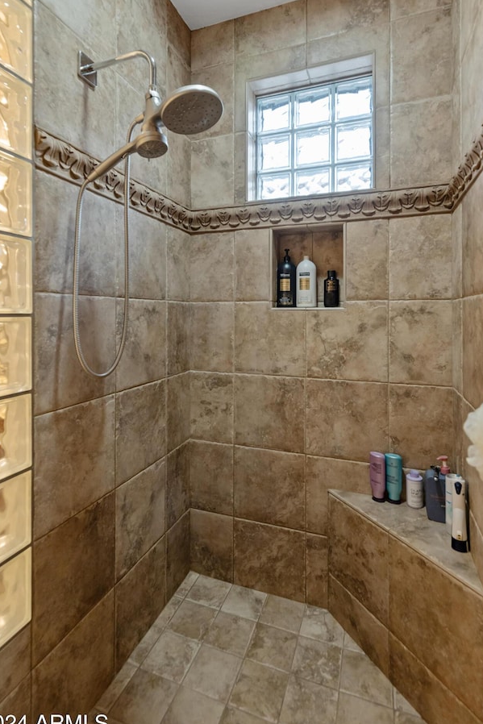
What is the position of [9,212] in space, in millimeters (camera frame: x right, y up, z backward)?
(-561, 360, -895)

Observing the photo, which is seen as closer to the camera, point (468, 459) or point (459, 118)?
point (468, 459)

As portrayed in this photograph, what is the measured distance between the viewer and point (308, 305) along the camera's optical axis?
1.62m

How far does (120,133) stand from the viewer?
126 cm

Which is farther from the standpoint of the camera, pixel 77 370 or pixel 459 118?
pixel 459 118

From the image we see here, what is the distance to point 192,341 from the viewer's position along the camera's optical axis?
1.78 metres

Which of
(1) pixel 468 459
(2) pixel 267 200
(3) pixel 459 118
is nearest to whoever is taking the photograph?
(1) pixel 468 459

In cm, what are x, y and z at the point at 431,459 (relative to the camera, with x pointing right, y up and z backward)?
(75, -39, -146)

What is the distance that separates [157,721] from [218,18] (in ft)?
8.93

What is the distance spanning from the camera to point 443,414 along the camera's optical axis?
4.74 ft

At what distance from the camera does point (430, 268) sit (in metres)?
1.45

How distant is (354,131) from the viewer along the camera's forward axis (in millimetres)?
1681

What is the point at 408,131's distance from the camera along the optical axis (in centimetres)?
147

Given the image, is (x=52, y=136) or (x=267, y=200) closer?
(x=52, y=136)

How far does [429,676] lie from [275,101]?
2351 millimetres

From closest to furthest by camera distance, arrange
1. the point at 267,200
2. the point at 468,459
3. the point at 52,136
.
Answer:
the point at 468,459
the point at 52,136
the point at 267,200

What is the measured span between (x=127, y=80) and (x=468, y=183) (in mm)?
1194

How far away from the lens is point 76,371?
1086mm

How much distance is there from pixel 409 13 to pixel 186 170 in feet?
3.41

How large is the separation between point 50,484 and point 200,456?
0.85 meters

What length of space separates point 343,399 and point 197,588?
1106 millimetres

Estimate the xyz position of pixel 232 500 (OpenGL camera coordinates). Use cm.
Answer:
(-4, -66, -173)

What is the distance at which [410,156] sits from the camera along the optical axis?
147cm
